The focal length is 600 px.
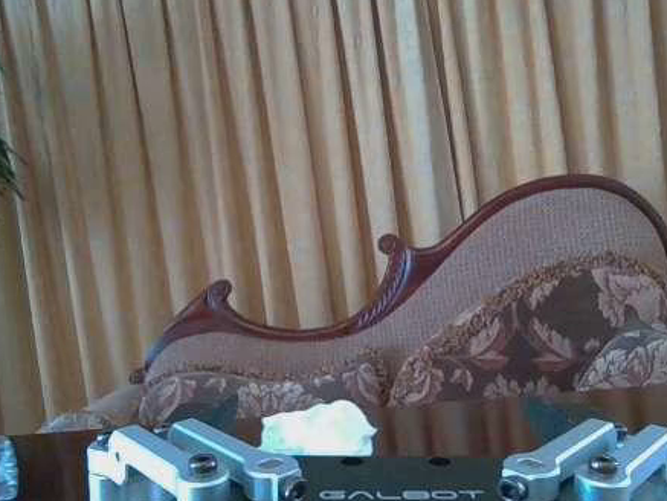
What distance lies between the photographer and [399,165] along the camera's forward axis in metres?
2.30

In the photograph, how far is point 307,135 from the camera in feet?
7.78

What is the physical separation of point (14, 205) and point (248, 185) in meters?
1.04

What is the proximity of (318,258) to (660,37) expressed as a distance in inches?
59.30

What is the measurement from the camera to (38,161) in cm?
257.6

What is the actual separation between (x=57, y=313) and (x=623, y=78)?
2.48m

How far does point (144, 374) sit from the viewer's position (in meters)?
1.93

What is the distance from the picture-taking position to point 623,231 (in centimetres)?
164.4

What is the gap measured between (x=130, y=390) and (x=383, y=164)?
120.2 cm

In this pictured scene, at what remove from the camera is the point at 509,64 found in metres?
2.27

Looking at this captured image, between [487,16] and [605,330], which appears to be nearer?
[605,330]

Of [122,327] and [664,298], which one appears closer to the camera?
[664,298]

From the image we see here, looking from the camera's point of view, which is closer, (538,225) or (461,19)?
(538,225)

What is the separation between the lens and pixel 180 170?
2494mm

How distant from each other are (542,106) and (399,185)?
61.0 cm

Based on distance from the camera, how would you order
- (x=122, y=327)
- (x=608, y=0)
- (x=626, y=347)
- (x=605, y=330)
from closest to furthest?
(x=626, y=347) < (x=605, y=330) < (x=608, y=0) < (x=122, y=327)

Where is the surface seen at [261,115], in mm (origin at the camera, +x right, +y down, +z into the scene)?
(-285, -538, 2415)

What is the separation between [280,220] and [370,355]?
0.91 metres

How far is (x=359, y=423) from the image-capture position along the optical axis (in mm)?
508

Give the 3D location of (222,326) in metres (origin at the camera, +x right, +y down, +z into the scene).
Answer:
(-0.352, 0.241, 1.906)

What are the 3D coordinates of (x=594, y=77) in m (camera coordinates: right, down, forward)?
(0.967, -0.642, 2.196)

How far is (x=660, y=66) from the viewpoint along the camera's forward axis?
2148mm

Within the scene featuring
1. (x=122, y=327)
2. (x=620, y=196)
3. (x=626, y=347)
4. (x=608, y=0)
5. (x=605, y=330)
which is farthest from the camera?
(x=122, y=327)
